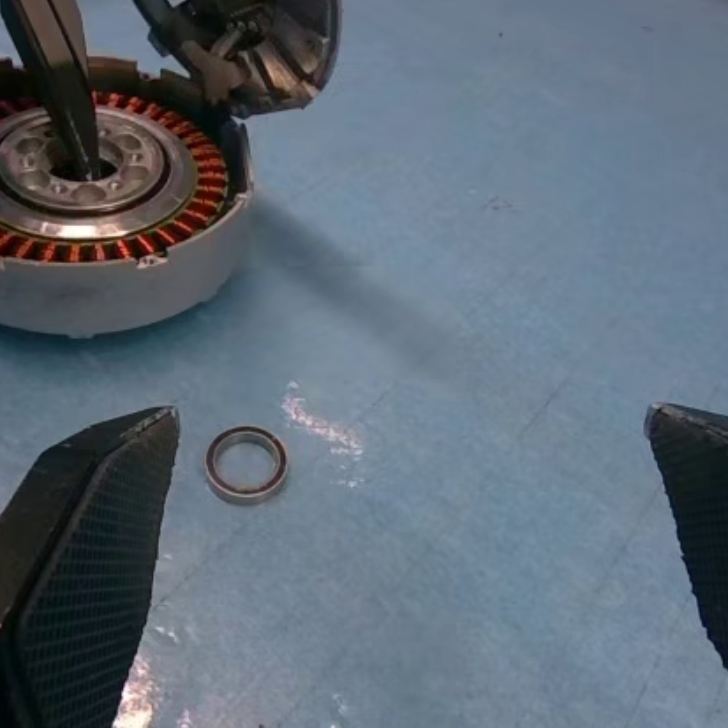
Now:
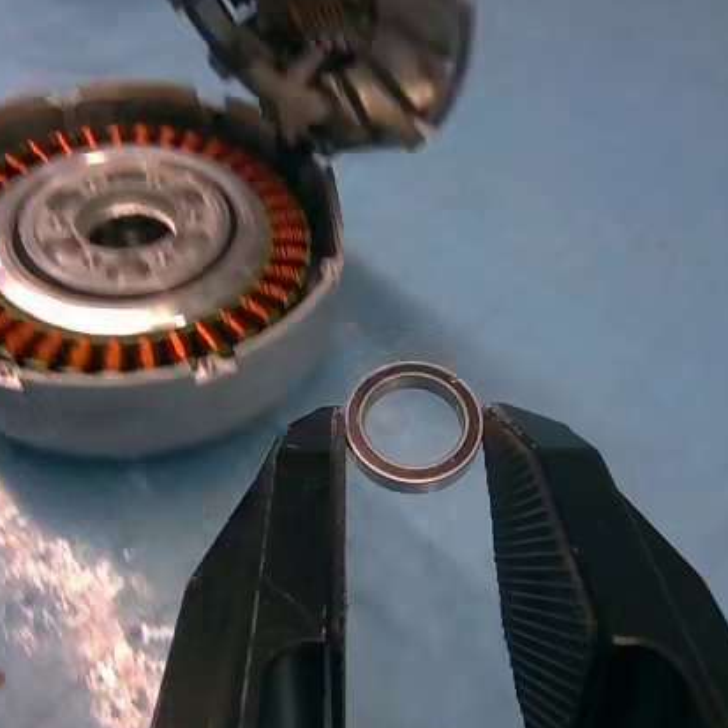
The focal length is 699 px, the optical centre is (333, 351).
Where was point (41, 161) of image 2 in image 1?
[12, 115]
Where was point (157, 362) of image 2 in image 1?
[107, 257]
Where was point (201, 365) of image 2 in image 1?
[141, 261]
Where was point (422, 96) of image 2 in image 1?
[309, 65]
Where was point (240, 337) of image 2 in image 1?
[171, 243]
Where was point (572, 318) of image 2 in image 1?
[441, 254]
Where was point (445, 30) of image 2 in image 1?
[321, 15]
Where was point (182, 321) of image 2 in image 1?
[126, 232]
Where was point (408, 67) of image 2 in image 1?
[298, 43]
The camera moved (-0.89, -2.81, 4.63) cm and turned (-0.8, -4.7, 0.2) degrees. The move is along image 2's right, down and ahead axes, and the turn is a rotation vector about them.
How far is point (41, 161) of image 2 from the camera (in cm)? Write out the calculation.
Same point in image 1: (12, 115)
Lens distortion: small
With the camera's turn undone = (12, 115) rotated by (0.8, 4.7, -0.2) degrees = (77, 113)
Parallax in y = 113 - 161 = -48 px
Pixels from centre = 113 - 351 = -238 px
Depth = (focal length × move down - pixels from centre × move ahead) / parallax = (699 × (-2.81) - (-238) × 4.63) / (-48) = (-1964.19 - (-1101.94)) / (-48) = -862.25 / (-48) = 18.0 cm
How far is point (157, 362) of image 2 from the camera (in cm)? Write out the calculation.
Same point in image 1: (107, 257)
Lens distortion: small
With the camera's turn undone = (107, 257) rotated by (0.8, 4.7, -0.2) degrees = (168, 250)
Parallax in y = 250 - 362 = -112 px
Pixels from centre = 250 - 351 = -101 px
Depth = (focal length × move down - pixels from centre × move ahead) / parallax = (699 × (-2.81) - (-101) × 4.63) / (-112) = (-1964.19 - (-467.63)) / (-112) = -1496.56 / (-112) = 13.4 cm
